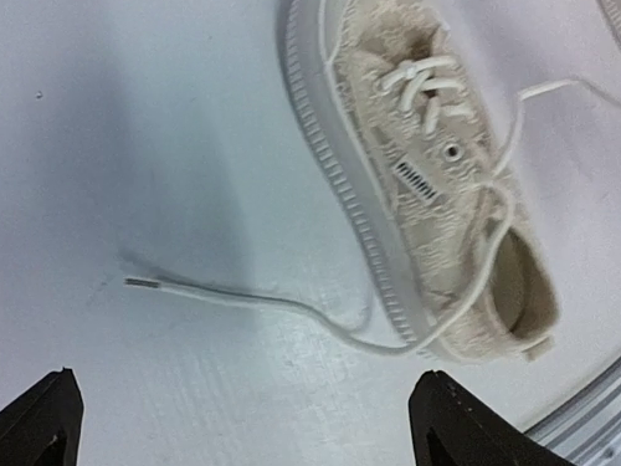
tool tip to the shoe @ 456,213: 12.8 cm.
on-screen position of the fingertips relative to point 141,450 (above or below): Above.
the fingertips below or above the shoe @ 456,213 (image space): Below.
